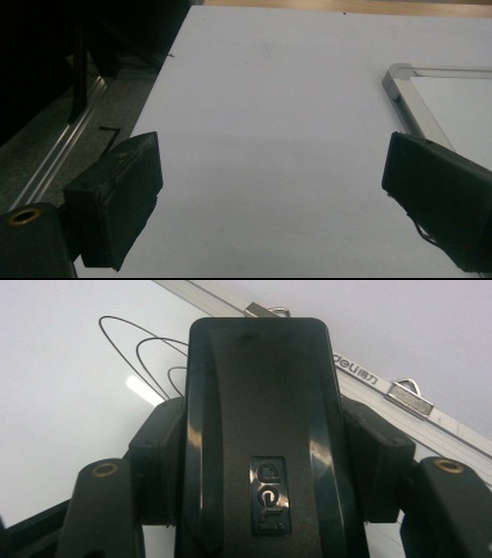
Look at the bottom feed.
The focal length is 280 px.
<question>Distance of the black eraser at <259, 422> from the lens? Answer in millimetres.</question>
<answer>85 millimetres</answer>
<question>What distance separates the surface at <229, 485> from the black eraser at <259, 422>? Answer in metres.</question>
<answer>0.021 metres</answer>
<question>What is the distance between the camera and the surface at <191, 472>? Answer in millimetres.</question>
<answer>78 millimetres</answer>
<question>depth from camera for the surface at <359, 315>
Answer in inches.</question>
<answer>6.0 inches</answer>
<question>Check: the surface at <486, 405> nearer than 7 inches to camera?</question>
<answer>yes</answer>
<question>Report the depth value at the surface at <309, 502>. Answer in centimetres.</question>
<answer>7.5 centimetres</answer>
